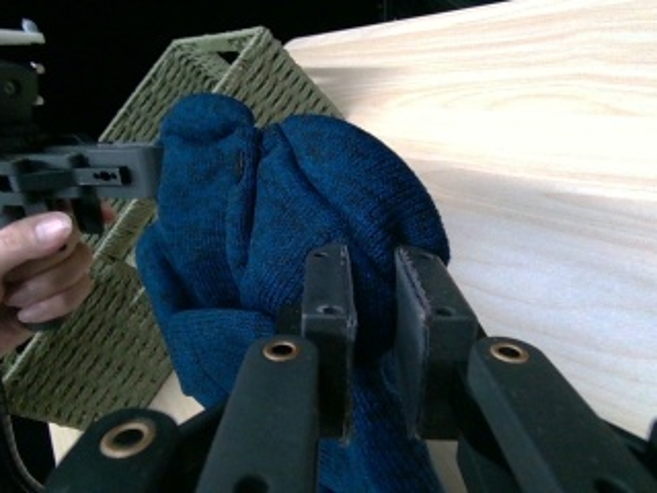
How far from the camera would you say point (23, 368) is? (Unit: centimetres)
34.9cm

How far from the camera would you say the fabric at (300, 194) is? (Unit: centimetres)
13.7cm

How far from the camera would you say point (623, 407) is? (Unit: centimetres)
19.5cm

How far from the camera would you say point (366, 469) is? (Unit: centimetres)
9.0cm

How far from the camera would you say point (594, 97) is? (Unit: centimetres)
28.0cm

How far from the camera would you say point (434, 173) is? (Unit: centimetres)
33.5cm

